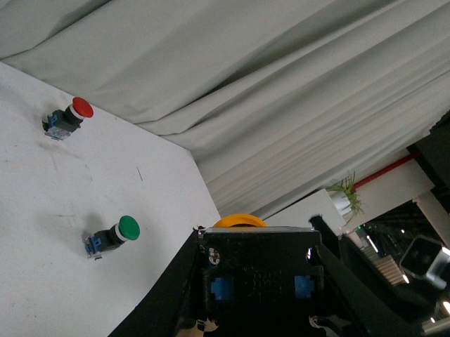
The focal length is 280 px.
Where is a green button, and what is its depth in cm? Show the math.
Location: (129, 227)
Edges: (129, 216), (129, 239)
Span in the image = 239 - 216 = 23 px
Physical span ~ 3.3 cm
Depth = focal length * physical span / span in the image = 280 * 3.3 / 23 = 40.2 cm
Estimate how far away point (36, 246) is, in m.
0.34
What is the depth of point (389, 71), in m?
0.92
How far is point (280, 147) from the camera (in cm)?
117.5
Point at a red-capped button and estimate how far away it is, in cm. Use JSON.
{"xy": [81, 105], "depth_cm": 44.8}
